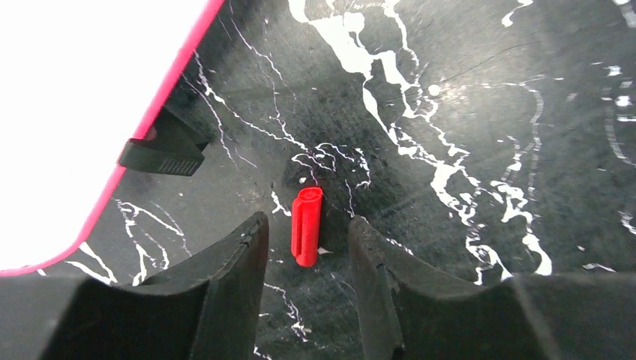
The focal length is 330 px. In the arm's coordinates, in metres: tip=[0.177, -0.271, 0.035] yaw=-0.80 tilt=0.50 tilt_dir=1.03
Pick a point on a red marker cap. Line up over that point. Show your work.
Red marker cap: pixel (306, 226)
Spot straight below the gripper: (309, 213)
Offset right in the image ~ -0.001 m
Offset up in the image ~ -0.007 m
Image right, in the arm's axes = (cos(yaw), sin(yaw)) = (cos(-0.80), sin(-0.80)) = (0.697, -0.717)
Image up, in the arm's axes = (-sin(yaw), cos(yaw)) = (0.717, 0.697)
Move = offset right * image right + offset up * image up = -0.001 * (0.697, -0.717) + (-0.007) * (0.717, 0.697) = (-0.006, -0.004) m
New position = tip + move = (0.177, -0.271) + (-0.006, -0.004) = (0.171, -0.275) m
Length of the move = sqrt((-0.006)**2 + (-0.004)**2) = 0.007 m
Lined up to begin with (within 0.02 m)? 0.007 < 0.02, so yes
